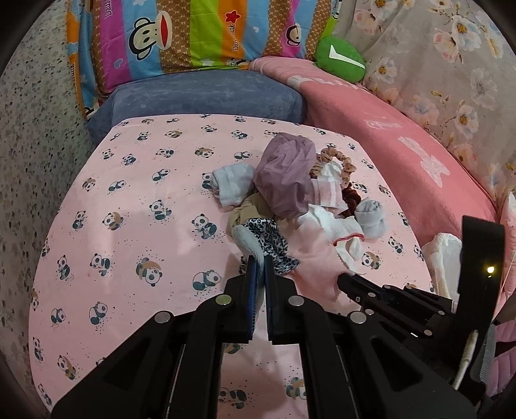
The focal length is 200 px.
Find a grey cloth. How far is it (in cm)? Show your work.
Position in the image: (232, 182)
Edges: (233, 164), (233, 205)
Span in pixels = 205 - 164 = 41 px
True span ~ 5.6 cm
Distance = focal length * true span / span in pixels = 200 * 5.6 / 41 = 27.3 cm
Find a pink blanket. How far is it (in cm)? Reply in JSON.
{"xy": [432, 188], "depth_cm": 39.3}
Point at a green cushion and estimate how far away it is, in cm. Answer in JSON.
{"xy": [332, 53], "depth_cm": 86.6}
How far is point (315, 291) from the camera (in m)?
0.200
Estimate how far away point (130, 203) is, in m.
0.243
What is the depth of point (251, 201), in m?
0.241
